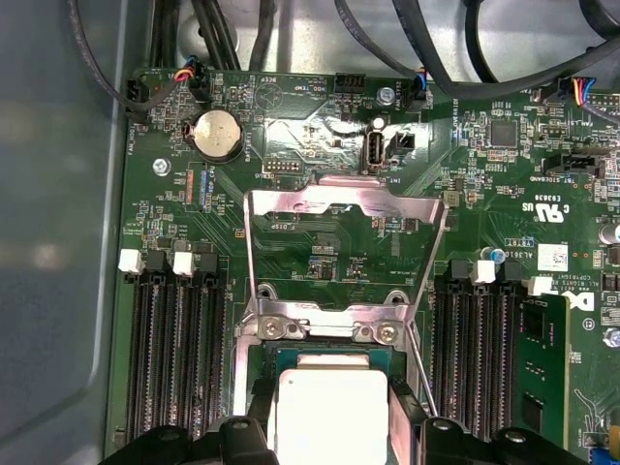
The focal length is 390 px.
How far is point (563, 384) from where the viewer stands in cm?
12.8

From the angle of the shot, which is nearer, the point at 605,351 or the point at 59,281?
the point at 59,281

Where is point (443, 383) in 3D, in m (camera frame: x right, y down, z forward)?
(0.056, 0.060, 0.157)

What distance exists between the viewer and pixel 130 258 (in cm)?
14.4

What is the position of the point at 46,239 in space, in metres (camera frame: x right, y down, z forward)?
(-0.083, 0.001, 0.121)

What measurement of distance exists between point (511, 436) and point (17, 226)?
148 millimetres

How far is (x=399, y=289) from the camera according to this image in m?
0.16

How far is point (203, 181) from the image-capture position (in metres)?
0.16

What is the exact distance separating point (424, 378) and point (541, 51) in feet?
0.53

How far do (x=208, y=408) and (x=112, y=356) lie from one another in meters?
0.04

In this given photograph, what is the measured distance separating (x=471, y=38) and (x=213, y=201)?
0.449 feet

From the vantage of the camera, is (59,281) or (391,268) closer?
(59,281)

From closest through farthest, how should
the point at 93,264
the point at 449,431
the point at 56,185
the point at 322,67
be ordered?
1. the point at 449,431
2. the point at 56,185
3. the point at 93,264
4. the point at 322,67

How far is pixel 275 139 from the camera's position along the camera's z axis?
6.49 inches

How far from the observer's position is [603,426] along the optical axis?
0.16 m

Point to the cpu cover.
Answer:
(329,199)

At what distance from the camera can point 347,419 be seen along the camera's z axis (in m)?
0.15

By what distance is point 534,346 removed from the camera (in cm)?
14.4
